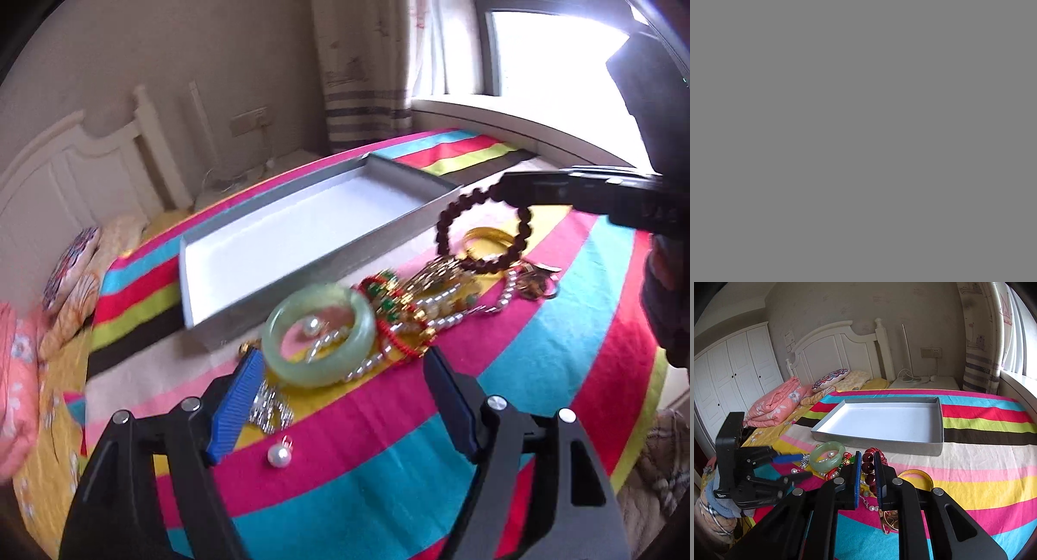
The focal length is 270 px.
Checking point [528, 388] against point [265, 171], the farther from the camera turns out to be point [265, 171].
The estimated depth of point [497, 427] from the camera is 2 inches.
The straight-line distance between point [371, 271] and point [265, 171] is 34 inches.
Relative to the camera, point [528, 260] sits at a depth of 7 inches.
